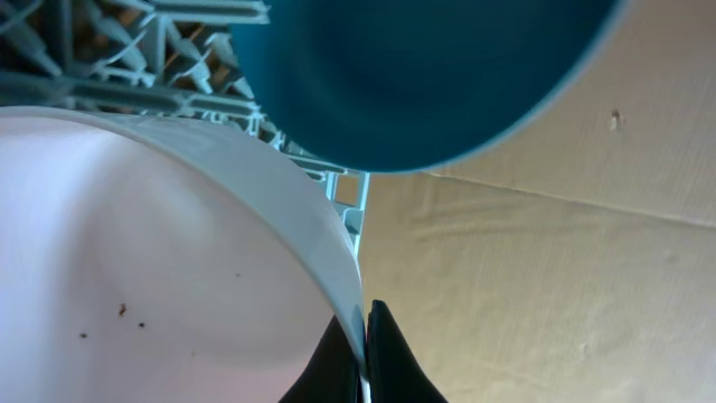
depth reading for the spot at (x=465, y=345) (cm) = 58
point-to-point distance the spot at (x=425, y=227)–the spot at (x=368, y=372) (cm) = 51
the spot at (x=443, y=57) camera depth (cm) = 19
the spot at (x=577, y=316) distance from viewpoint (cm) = 50
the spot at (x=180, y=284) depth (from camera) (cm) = 14
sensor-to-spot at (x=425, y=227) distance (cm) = 57
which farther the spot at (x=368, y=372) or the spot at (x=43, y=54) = spot at (x=43, y=54)
